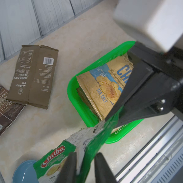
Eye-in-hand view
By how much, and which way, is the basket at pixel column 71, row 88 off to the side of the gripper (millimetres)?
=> 38 millimetres to the left or so.
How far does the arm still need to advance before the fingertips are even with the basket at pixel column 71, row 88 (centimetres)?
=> Estimated 30.0 centimetres.
